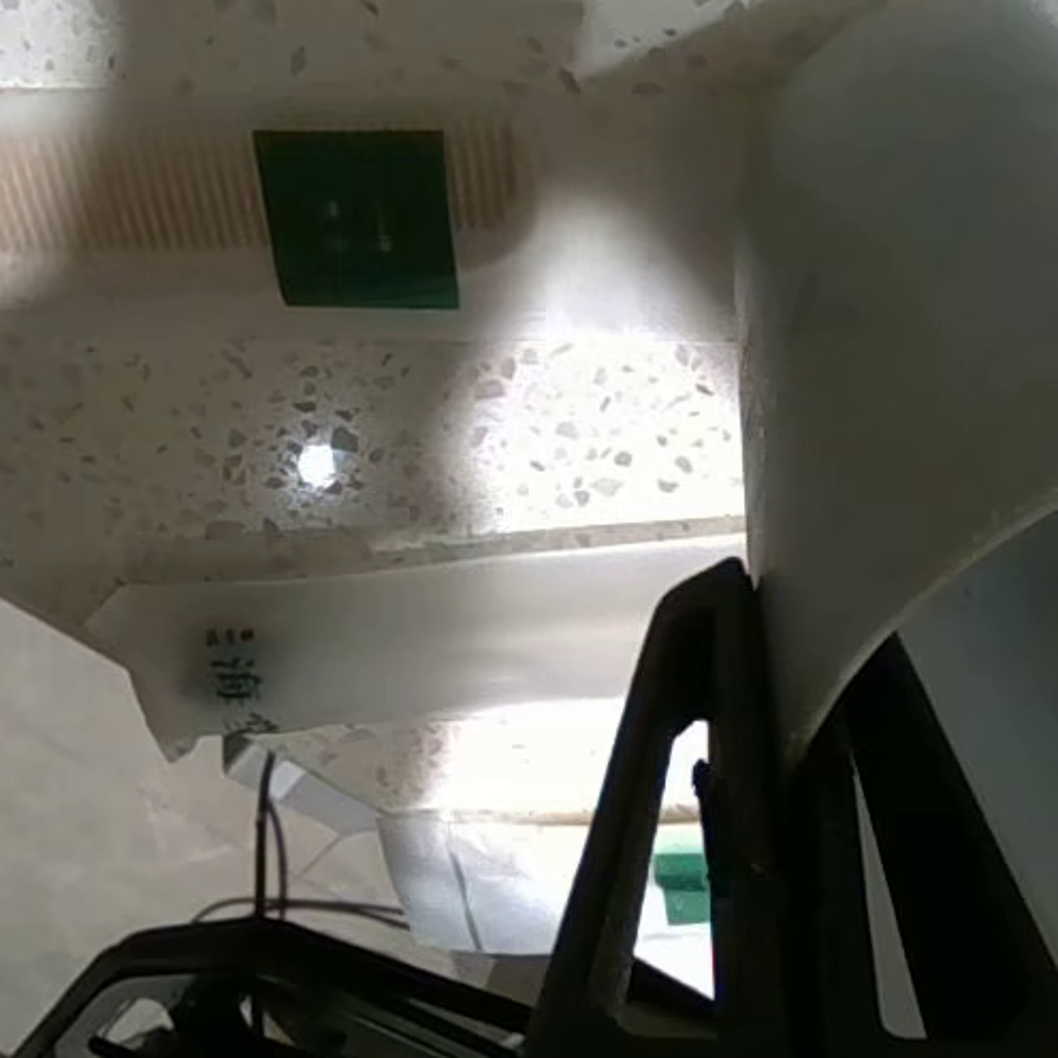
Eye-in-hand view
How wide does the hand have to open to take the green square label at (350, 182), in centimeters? 2.8
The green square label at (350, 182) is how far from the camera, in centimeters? 21.1
